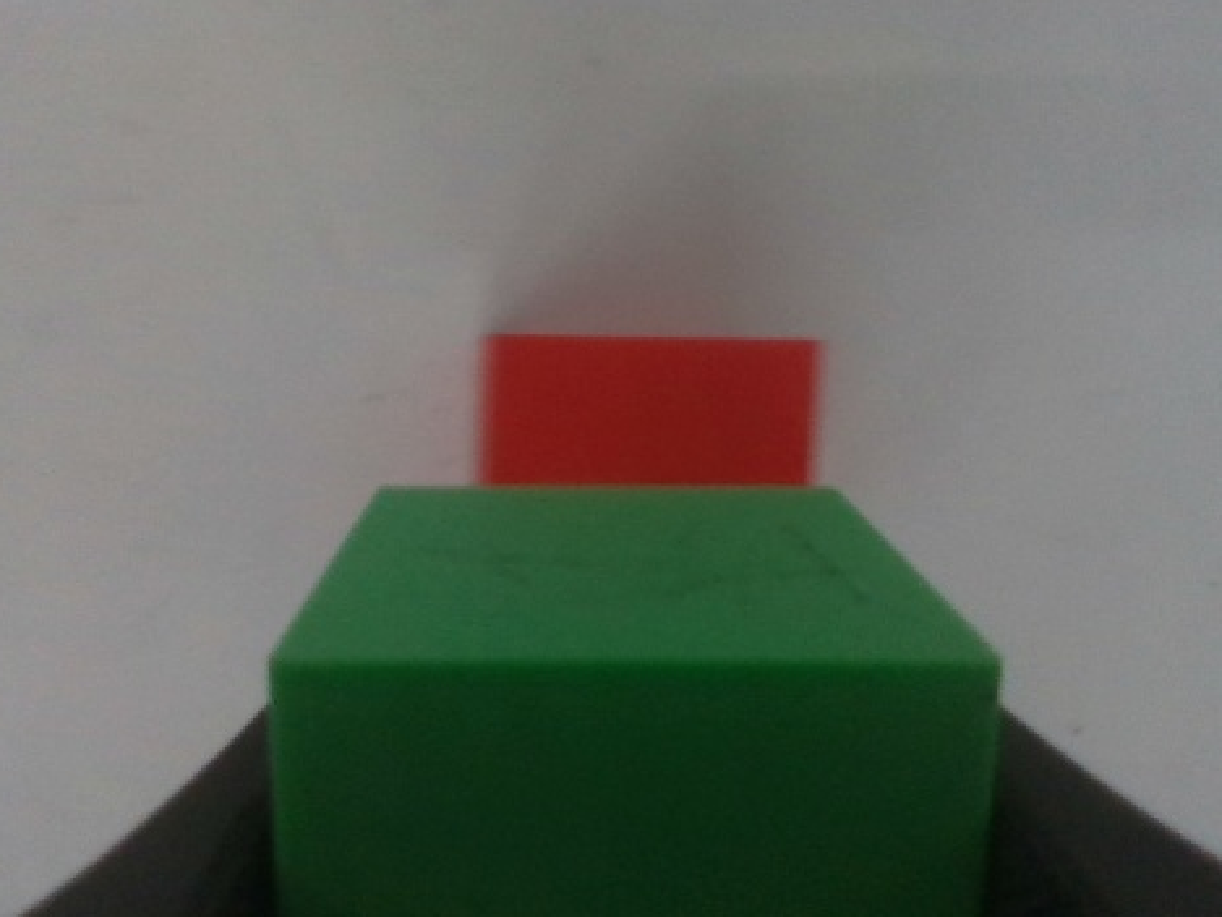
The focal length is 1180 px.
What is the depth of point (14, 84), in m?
0.20
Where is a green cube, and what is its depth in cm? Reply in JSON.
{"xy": [633, 693], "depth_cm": 9.0}
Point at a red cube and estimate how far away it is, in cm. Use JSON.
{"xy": [614, 408], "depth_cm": 20.5}
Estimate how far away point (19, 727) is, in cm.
21.3
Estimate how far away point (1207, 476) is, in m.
0.23
